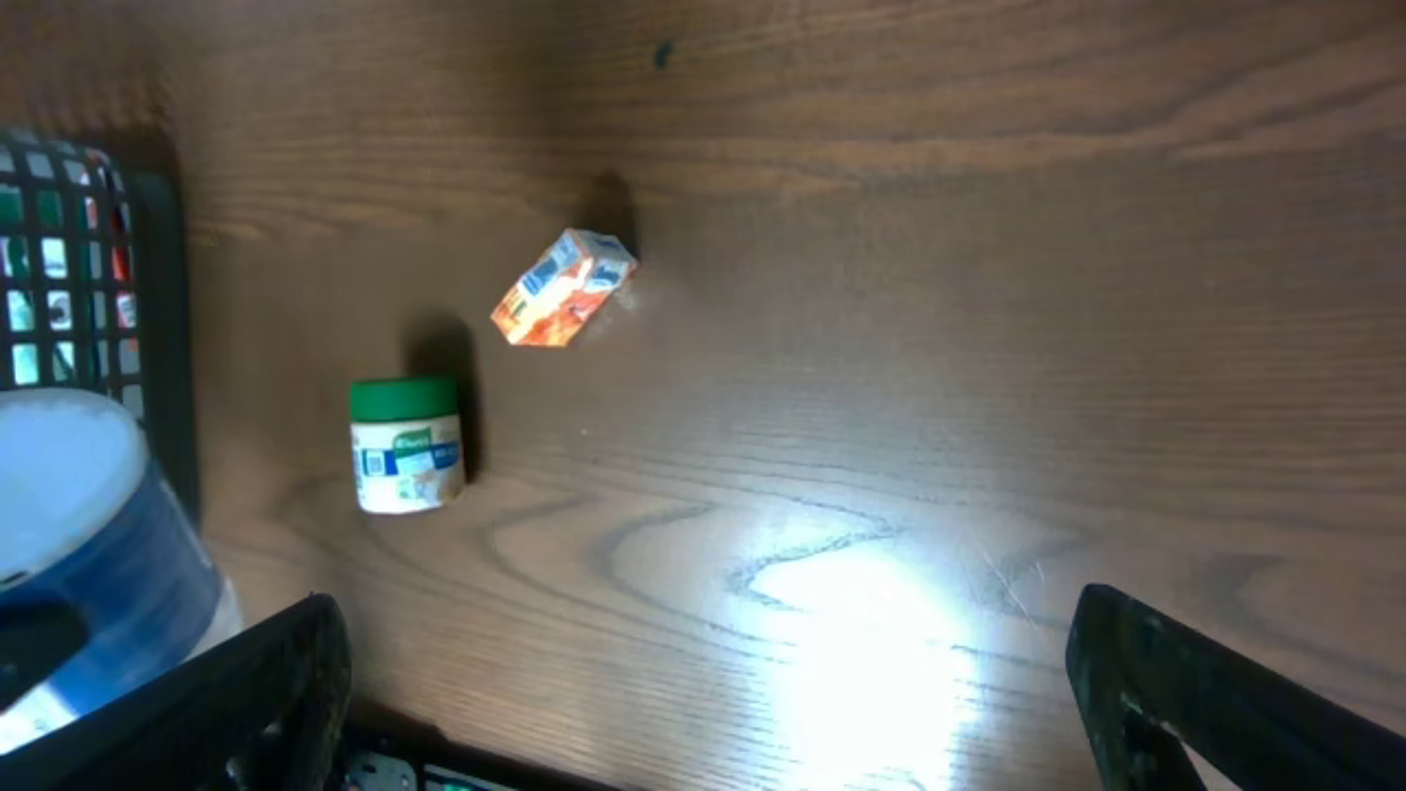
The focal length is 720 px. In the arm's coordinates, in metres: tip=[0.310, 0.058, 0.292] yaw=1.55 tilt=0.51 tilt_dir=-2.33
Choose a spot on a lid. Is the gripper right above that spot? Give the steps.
Lid: at (383, 398)
Going straight down, the gripper lands at: (920, 411)
Gap right in the picture ≈ -0.315 m
Gap up in the picture ≈ -0.003 m
Picture right, in the arm's axes = (cos(yaw), sin(yaw)) = (cos(1.55), sin(1.55)) = (0.021, 1.000)
Picture up, in the arm's axes = (-sin(yaw), cos(yaw)) = (-1.000, 0.021)
Move = gap right × picture right + gap up × picture up = -0.315 × (0.021, 1.000) + (-0.003) × (-1.000, 0.021) = (-0.004, -0.315) m
Target = tip + move = (0.310, 0.058) + (-0.004, -0.315) = (0.306, -0.257) m
Distance to move = √((-0.004)² + (-0.315)²) = 0.315 m
Lined up (within 0.02 m)? 0.315 ≥ 0.02, so no
